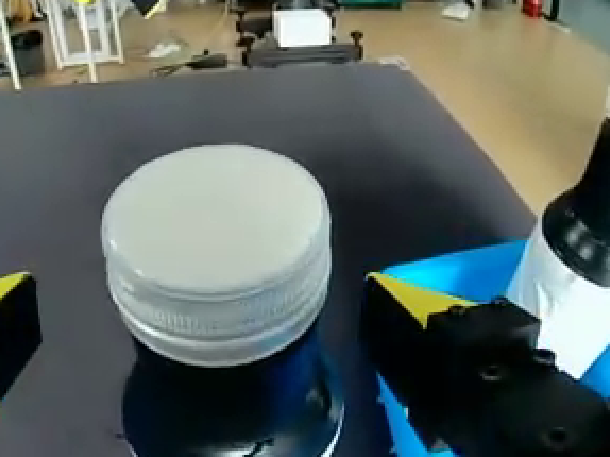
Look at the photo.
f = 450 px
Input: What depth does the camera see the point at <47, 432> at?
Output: 0.215 metres
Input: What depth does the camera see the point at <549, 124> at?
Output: 2.124 metres
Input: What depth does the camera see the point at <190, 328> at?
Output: 0.068 metres
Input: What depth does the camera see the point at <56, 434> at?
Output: 0.215 metres
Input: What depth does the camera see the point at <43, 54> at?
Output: 2.554 metres
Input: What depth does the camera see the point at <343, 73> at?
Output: 0.599 metres
